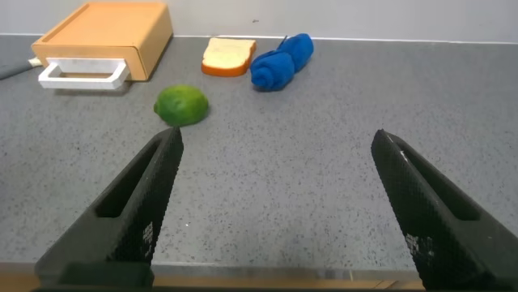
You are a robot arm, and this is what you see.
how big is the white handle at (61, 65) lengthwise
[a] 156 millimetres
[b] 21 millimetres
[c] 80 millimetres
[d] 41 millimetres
a

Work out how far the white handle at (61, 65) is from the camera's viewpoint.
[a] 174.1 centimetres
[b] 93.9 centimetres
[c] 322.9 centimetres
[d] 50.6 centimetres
d

